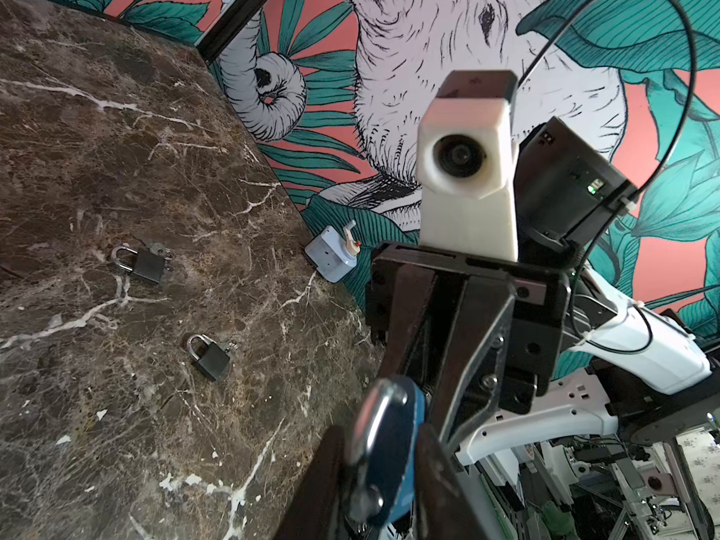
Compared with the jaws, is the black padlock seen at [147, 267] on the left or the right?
left

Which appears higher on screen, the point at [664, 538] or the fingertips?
the fingertips

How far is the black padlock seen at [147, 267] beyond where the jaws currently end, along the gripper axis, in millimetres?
267 mm

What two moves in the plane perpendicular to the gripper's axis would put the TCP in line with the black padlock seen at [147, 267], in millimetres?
243 mm to the left, 101 mm down

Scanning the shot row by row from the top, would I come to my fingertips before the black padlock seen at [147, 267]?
no

